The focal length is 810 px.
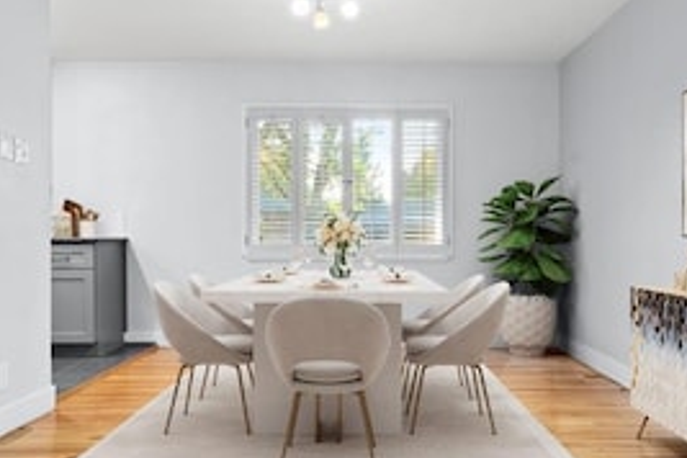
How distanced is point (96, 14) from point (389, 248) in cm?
322

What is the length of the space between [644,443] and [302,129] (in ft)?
14.9

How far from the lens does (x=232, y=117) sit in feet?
24.6

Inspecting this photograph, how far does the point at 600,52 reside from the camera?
6.11m

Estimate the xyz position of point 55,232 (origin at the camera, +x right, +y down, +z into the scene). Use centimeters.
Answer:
(-251, 4, 714)

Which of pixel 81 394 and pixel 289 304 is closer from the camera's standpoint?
pixel 289 304

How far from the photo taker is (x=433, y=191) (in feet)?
24.6

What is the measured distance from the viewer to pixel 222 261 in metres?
7.52

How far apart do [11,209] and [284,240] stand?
3529 mm

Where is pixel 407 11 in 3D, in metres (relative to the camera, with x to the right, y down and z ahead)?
(0.46, -1.54, 5.74)

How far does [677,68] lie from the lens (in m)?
4.52

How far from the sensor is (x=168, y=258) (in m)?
7.52

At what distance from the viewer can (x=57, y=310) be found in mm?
6807

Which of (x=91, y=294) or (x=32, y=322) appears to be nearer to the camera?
(x=32, y=322)

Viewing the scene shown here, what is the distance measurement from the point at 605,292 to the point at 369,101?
282 cm

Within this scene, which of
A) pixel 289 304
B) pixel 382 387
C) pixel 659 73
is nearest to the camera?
pixel 289 304

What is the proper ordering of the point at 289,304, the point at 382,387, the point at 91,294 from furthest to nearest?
the point at 91,294 > the point at 382,387 > the point at 289,304

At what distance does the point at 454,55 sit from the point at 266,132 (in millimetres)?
1849

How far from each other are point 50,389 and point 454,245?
4.01 metres

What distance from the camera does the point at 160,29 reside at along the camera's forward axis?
20.7 ft

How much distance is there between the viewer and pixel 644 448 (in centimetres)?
371

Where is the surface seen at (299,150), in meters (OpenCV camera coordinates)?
(-0.40, -0.72, 7.50)

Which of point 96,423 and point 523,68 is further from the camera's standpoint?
point 523,68
